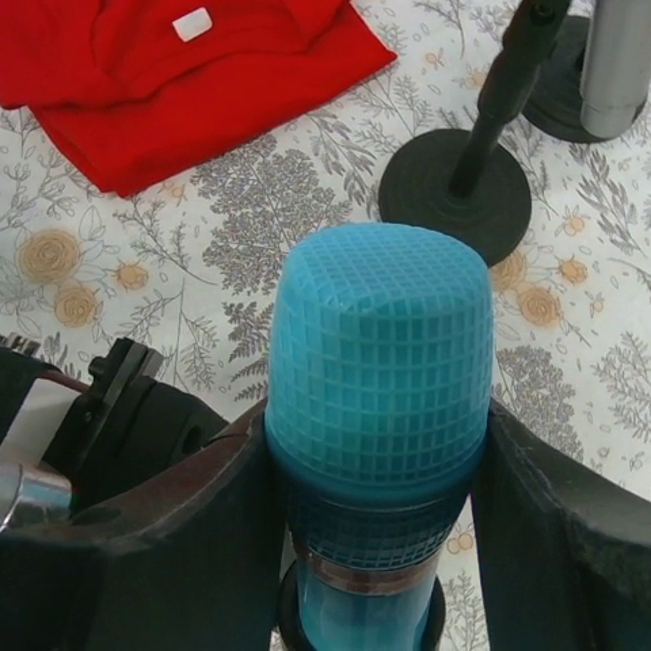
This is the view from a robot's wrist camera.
left or right of the gripper, the black round-based stand located at column 483, row 217?
Answer: right
200 millimeters forward along the gripper axis — would that still leave it short of the black round-based stand located at column 483, row 217? (yes/no)
Answer: Yes.
Determine how far the end effector tips are from the cyan microphone located at column 383, row 312. Give it in millimetres. Just the number.
Answer: 58
